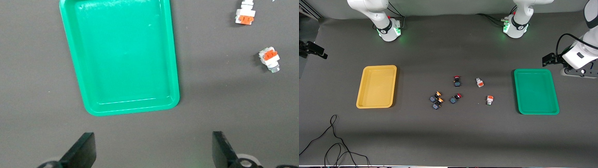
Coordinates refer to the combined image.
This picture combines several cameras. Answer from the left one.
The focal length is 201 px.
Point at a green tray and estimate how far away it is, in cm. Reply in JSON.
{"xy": [121, 46], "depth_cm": 53.1}
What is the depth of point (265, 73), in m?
0.555
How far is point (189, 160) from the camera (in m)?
0.634
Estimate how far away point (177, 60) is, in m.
0.543
